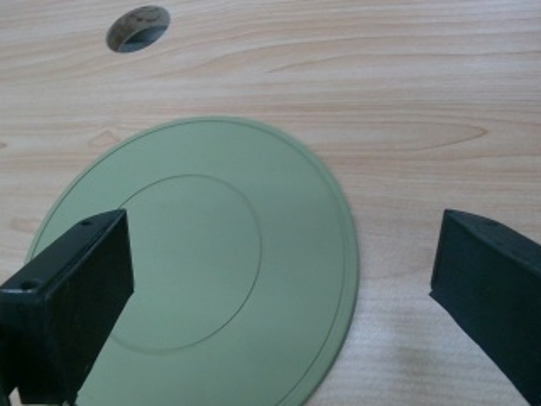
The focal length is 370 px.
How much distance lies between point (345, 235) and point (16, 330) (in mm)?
120

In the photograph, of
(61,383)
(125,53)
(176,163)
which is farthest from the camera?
(125,53)

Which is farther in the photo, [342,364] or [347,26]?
[347,26]

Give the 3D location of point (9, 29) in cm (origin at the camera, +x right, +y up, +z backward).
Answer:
(-21.7, 14.4, -29.2)

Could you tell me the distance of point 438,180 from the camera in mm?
163

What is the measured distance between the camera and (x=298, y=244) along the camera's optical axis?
15.5 centimetres

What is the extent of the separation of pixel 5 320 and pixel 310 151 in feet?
0.459

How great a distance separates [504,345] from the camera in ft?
0.250

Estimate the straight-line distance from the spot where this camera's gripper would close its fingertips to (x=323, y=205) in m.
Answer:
0.053

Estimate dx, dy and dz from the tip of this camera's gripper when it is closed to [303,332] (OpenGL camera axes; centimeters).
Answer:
(0.9, -4.2, -2.6)

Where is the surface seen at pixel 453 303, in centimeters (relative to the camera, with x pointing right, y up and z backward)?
(4.4, -2.4, -8.9)

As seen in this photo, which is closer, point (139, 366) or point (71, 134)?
point (139, 366)

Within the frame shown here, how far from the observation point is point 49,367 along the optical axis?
0.062 m

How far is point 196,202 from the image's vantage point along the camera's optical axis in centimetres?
17.4

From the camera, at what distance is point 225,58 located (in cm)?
22.4

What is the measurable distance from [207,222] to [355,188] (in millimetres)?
69

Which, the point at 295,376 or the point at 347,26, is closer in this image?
the point at 295,376

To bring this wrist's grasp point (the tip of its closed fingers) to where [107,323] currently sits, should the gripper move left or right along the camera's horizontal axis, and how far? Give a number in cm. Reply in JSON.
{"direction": "left", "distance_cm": 3.9}

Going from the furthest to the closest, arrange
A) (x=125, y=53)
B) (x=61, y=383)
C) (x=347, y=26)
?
(x=125, y=53) → (x=347, y=26) → (x=61, y=383)

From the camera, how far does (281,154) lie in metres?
0.178

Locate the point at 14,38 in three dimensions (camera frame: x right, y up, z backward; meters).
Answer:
(-0.208, 0.134, -0.285)

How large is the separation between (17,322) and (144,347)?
3.77 inches

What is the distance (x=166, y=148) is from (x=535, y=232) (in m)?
0.170

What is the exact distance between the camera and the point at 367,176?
0.170 m

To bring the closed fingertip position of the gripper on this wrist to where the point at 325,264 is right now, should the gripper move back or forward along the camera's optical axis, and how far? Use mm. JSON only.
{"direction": "forward", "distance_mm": 37}

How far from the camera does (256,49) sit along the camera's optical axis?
0.222 metres

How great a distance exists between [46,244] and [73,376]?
13.6cm
